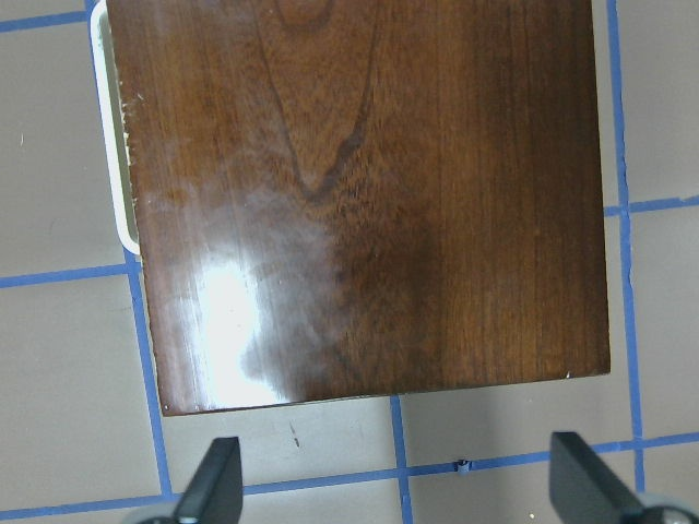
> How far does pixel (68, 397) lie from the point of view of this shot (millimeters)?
521
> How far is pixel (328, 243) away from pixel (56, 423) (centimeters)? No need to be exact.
45
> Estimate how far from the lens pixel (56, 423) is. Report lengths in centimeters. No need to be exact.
52
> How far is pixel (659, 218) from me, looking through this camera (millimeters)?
501
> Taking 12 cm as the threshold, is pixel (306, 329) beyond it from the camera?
yes
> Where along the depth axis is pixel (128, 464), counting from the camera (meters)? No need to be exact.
0.53
